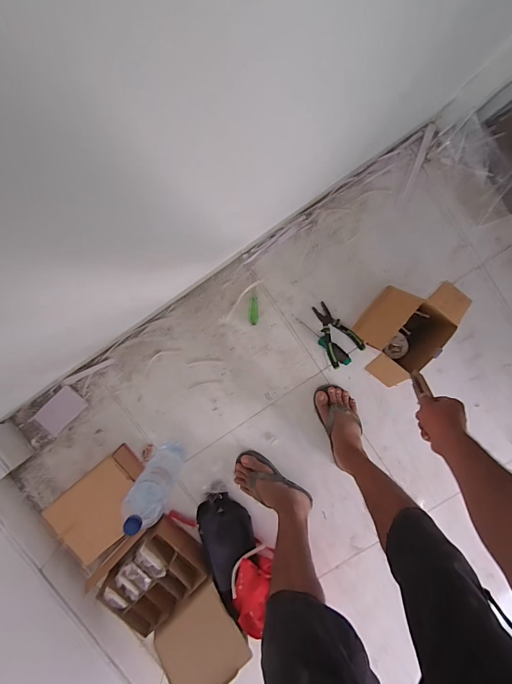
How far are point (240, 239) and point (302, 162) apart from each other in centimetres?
21.8

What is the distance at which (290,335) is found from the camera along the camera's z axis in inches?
36.91

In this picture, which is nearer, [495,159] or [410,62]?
[410,62]

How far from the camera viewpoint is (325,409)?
919 mm

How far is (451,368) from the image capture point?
910 mm

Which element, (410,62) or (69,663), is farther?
(69,663)

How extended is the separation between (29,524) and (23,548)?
57 millimetres

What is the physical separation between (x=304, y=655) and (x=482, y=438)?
27.05 inches

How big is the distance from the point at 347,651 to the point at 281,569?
0.182 meters

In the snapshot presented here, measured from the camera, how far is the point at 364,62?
65.9 centimetres

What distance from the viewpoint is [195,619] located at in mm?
920

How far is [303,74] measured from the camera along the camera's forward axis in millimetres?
672

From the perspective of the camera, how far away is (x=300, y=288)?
91.2 centimetres

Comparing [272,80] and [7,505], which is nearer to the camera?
[272,80]

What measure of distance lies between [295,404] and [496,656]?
1.963 ft

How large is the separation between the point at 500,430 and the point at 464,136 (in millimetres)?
733

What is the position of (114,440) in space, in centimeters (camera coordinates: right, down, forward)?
(-38.8, 27.1, 96.6)

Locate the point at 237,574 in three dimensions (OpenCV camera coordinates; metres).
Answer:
(-0.049, 0.608, 0.928)

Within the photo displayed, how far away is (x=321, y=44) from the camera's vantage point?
64.0 centimetres

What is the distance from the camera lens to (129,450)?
95.9 cm

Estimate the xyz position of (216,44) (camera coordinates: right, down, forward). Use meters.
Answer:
(-0.068, -0.512, 0.596)
